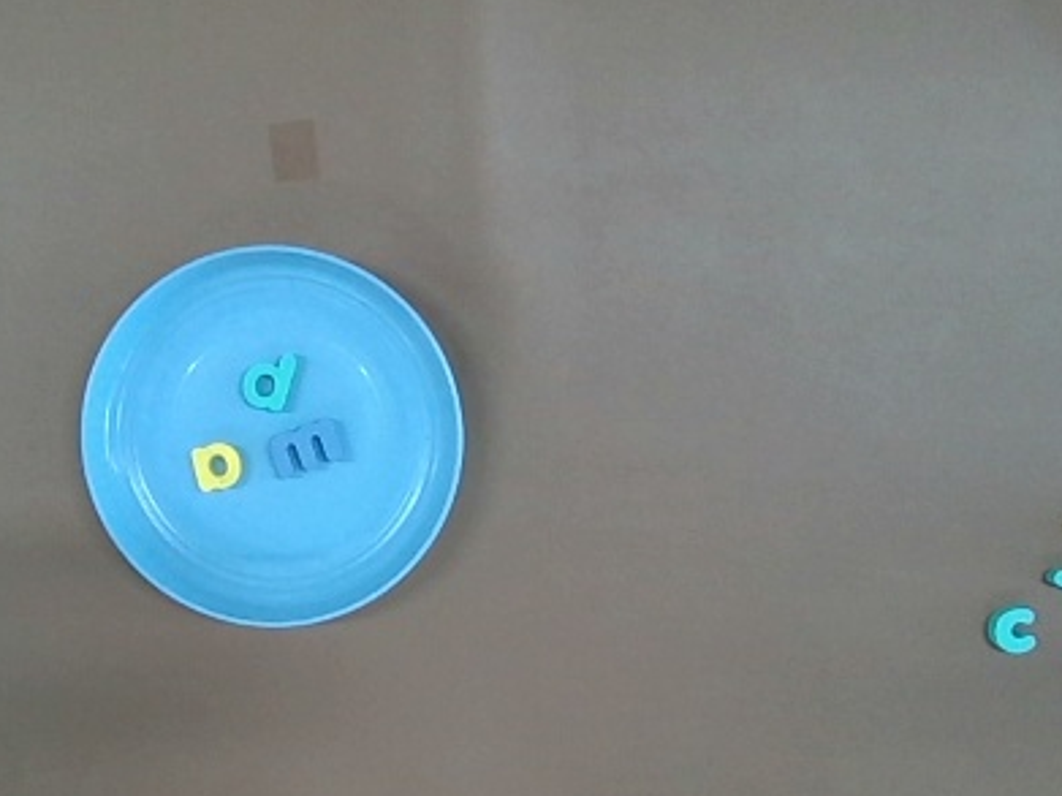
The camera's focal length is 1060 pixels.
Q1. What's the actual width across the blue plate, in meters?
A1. 0.201m

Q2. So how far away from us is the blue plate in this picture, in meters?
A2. 0.566m

